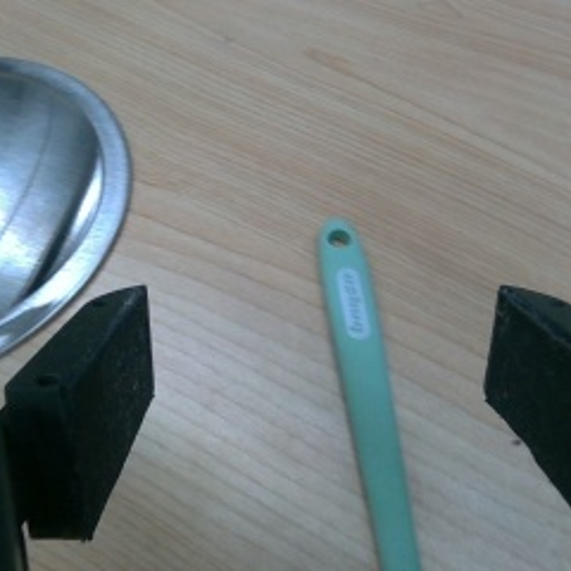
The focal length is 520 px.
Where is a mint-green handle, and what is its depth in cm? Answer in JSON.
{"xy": [365, 379], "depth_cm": 14.9}
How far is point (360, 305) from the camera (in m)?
0.16
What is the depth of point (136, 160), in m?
0.19
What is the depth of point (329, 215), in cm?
18.4
